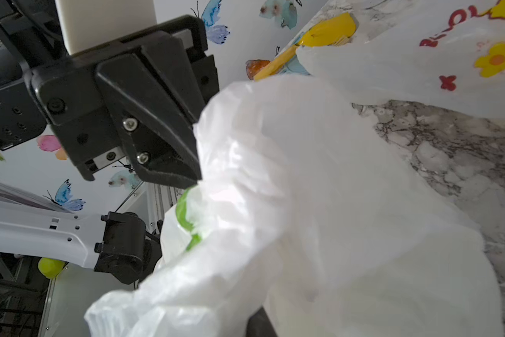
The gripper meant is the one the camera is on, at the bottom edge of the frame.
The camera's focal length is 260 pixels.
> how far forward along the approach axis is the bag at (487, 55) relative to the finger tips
Something like 0.206 m.
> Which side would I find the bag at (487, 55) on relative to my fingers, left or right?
I'm going with right.
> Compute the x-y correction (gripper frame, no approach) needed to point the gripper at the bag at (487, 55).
Move 0.254 m right and 0.071 m up.
